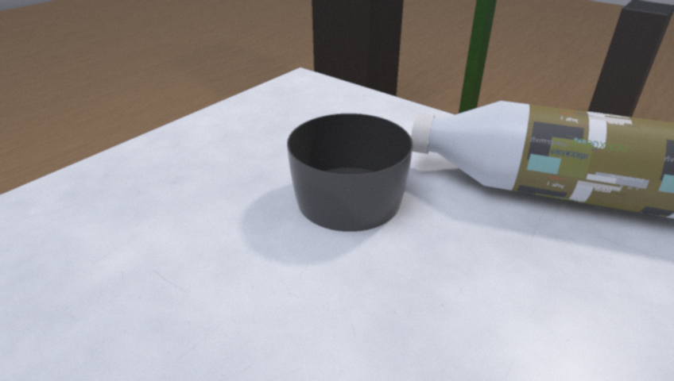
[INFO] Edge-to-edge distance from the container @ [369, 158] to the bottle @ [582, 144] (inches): 0.5
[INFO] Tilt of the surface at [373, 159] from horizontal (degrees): 82
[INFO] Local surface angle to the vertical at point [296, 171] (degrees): 4
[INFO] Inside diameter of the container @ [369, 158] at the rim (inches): 3.2
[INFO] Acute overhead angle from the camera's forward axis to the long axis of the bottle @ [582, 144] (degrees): 71
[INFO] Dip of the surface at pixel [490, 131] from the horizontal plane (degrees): 51
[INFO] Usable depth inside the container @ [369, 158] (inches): 1.8
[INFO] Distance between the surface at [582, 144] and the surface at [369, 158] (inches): 5.8
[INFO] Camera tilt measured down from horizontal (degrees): 35
